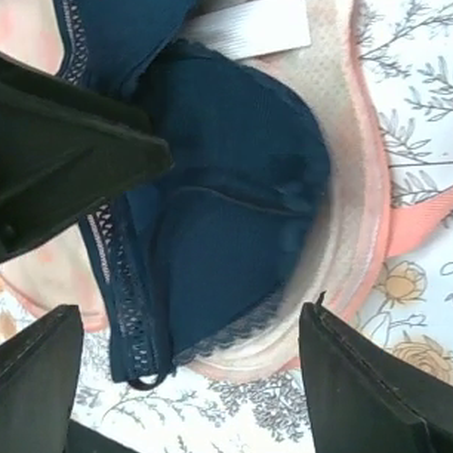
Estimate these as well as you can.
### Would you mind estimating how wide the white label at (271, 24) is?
Close to 0.023 metres.

